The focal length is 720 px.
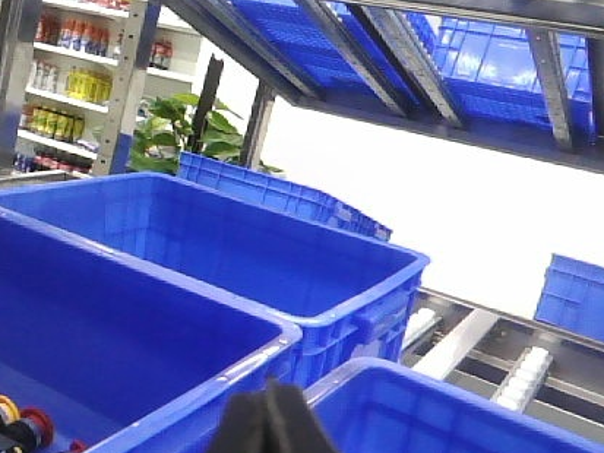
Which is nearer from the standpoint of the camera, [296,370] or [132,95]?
[296,370]

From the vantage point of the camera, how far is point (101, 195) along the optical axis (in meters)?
0.92

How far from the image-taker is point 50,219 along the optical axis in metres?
0.84

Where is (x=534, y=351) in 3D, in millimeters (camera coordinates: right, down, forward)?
(346, 187, 1105)

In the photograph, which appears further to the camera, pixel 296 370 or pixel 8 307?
pixel 8 307

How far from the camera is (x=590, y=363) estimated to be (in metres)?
1.11

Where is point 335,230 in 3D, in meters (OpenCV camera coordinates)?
(0.041, 0.005, 0.887)

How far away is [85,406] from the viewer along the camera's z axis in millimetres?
668

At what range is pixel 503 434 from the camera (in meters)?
0.49

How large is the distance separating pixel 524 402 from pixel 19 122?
1.04 meters

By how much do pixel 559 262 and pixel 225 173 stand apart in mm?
787

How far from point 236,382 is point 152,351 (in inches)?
7.21

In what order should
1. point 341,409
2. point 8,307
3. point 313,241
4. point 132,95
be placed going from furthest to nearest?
point 132,95 → point 313,241 → point 8,307 → point 341,409

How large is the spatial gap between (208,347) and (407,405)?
0.17 metres

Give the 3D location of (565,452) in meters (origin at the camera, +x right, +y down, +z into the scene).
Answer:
(0.169, 0.146, 0.477)

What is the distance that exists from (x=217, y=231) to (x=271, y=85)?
3.768ft

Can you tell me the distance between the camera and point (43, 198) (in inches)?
32.46

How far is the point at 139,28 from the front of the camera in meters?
1.68

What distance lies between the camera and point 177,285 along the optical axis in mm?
598

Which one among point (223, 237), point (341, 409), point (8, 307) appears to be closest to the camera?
point (341, 409)

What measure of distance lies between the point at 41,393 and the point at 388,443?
13.64 inches

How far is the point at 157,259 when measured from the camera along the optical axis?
1.01 m

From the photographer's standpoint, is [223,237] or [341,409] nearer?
[341,409]
